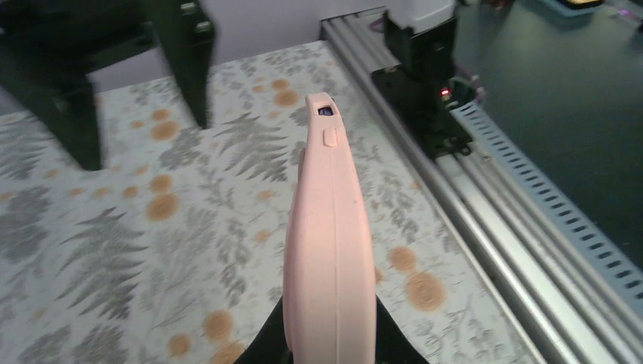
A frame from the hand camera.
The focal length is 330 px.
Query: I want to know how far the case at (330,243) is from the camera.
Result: Approx. 65 mm.
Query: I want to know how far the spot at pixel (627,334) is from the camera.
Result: Approx. 300 mm.
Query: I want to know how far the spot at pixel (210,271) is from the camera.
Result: Approx. 361 mm.
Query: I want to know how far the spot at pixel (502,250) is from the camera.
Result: Approx. 357 mm.
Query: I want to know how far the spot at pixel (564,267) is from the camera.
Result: Approx. 340 mm.
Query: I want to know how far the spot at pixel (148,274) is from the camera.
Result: Approx. 363 mm.
